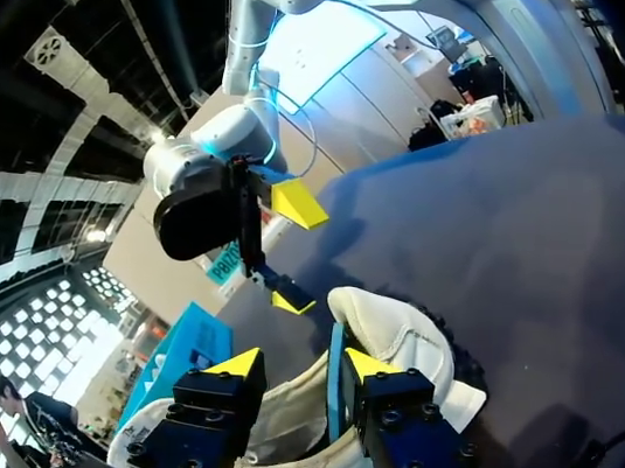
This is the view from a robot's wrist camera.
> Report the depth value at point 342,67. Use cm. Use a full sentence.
In camera coordinates, point 342,67 has a depth of 158.1 centimeters.
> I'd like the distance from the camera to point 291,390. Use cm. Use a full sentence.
Measured from the camera, point 291,390 is 14.1 centimeters away.
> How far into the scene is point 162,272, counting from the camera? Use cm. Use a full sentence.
Looking through the camera, point 162,272 is about 214.4 centimeters away.
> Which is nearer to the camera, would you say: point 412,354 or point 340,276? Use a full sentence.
Between point 412,354 and point 340,276, the one closer to the camera is point 412,354.
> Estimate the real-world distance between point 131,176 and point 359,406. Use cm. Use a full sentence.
The distance from point 131,176 to point 359,406 is 750.5 centimeters.
